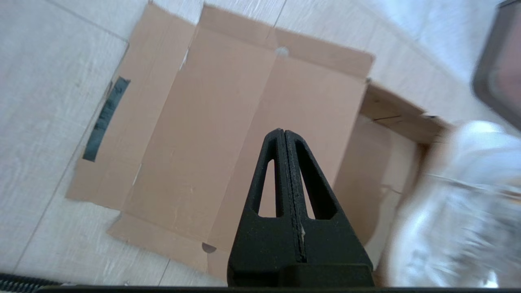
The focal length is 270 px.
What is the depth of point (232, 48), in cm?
45.5
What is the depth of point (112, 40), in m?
0.44
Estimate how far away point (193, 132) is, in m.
0.44
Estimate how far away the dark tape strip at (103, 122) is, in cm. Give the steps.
Physical size ≈ 14.3 cm
Endpoints: (87, 159), (123, 78)
Apparent size = √((123 − 87)² + (159 − 78)²) = 89 px
Distance from the camera = focal length × physical size ÷ apparent size = 270 × 14.3 ÷ 89 = 43.4 cm
